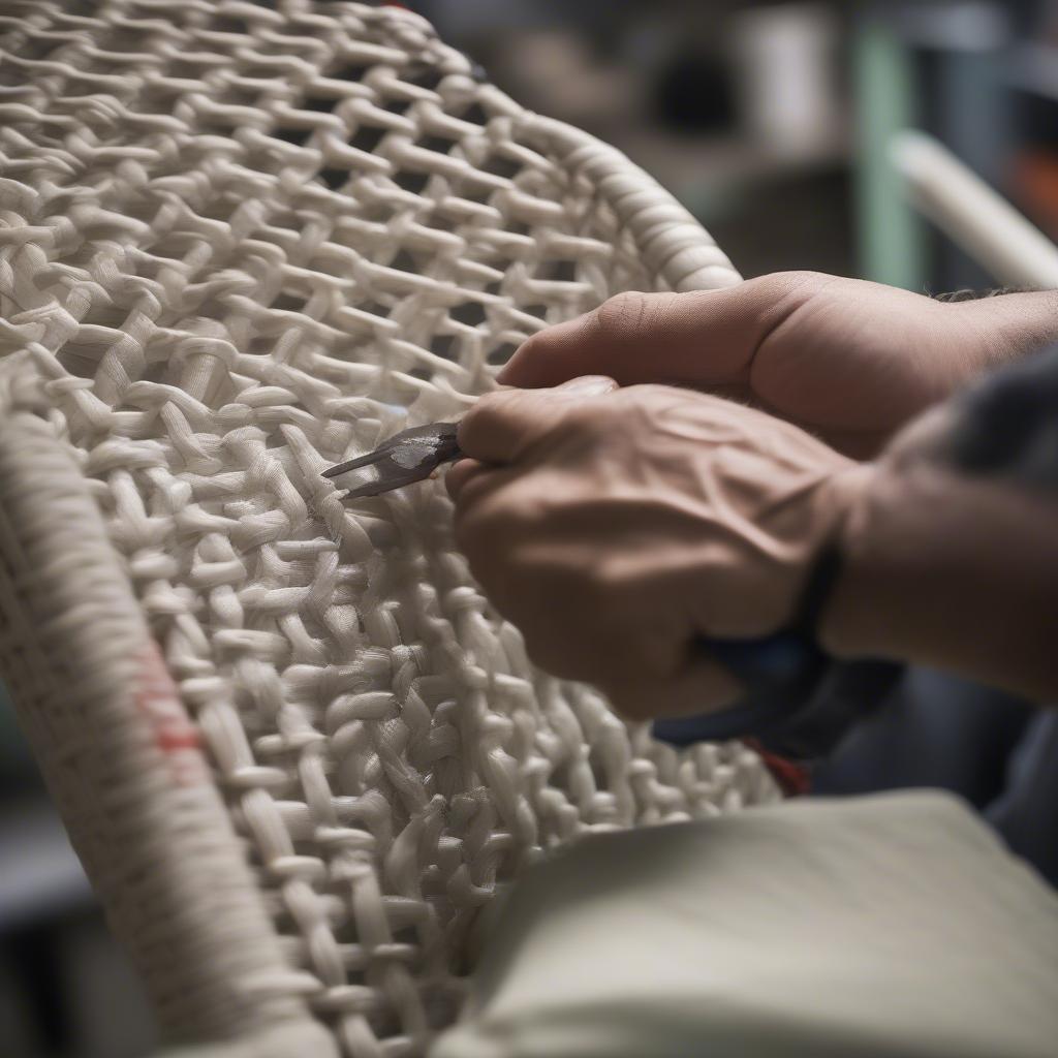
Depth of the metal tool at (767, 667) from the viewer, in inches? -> Approx. 18.2 inches
